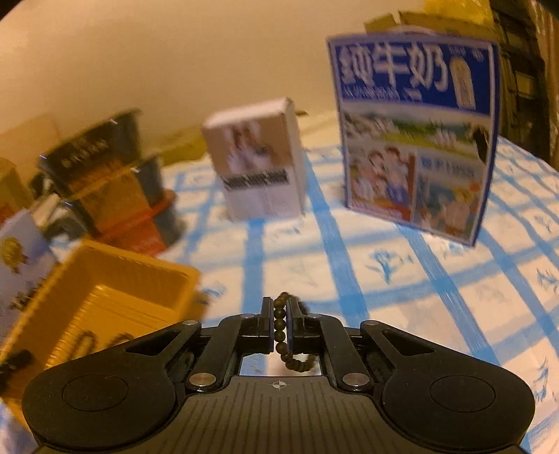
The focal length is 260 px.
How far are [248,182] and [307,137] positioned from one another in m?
0.509

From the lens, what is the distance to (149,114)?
1.037m

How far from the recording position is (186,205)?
0.588 metres

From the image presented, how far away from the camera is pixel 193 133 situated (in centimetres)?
94.3

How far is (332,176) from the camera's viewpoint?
552 mm

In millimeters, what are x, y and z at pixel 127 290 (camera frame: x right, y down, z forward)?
(-217, 70, 325)

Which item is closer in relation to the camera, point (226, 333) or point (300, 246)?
point (226, 333)

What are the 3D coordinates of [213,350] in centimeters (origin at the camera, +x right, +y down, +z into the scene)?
(-1.9, 3.2, 7.0)

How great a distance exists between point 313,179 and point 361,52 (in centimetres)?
31.6

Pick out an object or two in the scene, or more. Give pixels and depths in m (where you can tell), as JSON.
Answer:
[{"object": "tray", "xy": [115, 279], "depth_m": 0.322}, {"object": "small dark-brown beaded bracelet", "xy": [280, 328]}]

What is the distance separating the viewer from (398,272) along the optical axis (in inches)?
11.87

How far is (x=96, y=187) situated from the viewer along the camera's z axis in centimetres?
32.5

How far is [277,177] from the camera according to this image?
0.403m

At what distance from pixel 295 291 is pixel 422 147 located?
0.247 metres

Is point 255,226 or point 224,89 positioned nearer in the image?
point 255,226

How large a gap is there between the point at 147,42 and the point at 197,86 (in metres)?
0.353

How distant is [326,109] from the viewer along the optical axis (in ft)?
3.584

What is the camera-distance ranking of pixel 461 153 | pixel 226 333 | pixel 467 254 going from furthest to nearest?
pixel 467 254 > pixel 461 153 > pixel 226 333
